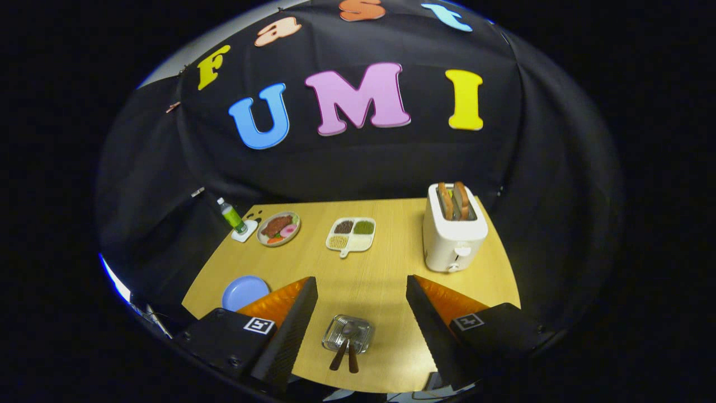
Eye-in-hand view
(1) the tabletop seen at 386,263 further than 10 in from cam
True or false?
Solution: True
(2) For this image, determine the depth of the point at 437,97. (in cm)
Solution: 47.9 cm
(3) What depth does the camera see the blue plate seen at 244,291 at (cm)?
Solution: 43.8 cm
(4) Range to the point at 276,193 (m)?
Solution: 0.887 m
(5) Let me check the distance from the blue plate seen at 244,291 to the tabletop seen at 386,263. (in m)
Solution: 0.463 m
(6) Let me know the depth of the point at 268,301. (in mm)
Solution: 91 mm
